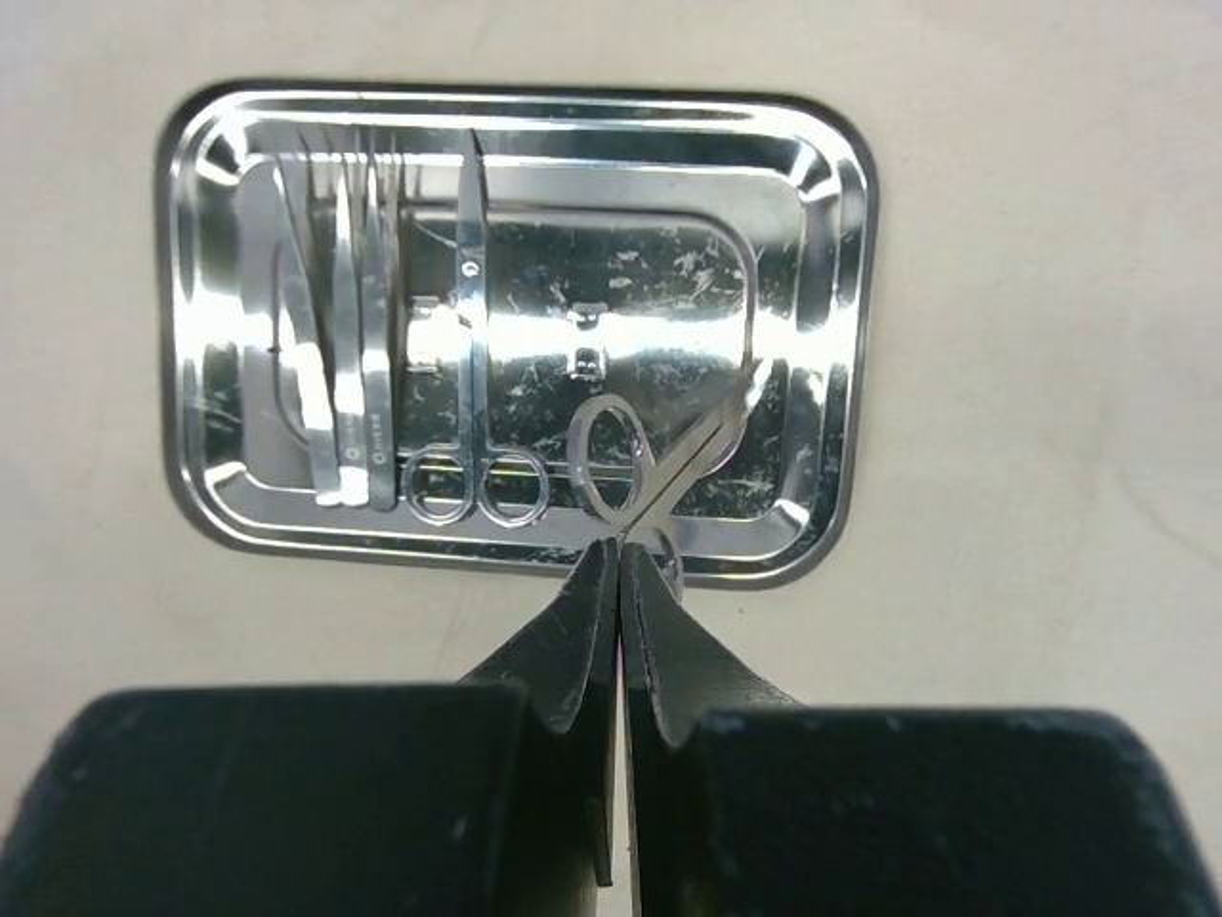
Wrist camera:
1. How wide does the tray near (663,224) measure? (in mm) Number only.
163
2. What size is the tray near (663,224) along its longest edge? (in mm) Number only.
249
